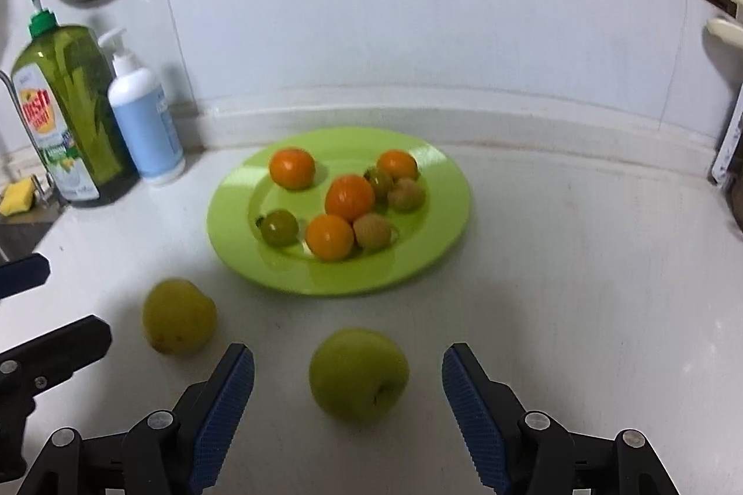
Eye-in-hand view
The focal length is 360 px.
How wide is the orange at (328, 236), for grasping purposes, in inches?
About 1.3 inches.

How much distance separates the camera from the orange at (328, 236), in inches?
It's roughly 9.4 inches from the lens.

Which is at a greater distance from the camera, the lime-green plate or the green apple?
The lime-green plate is the more distant one.

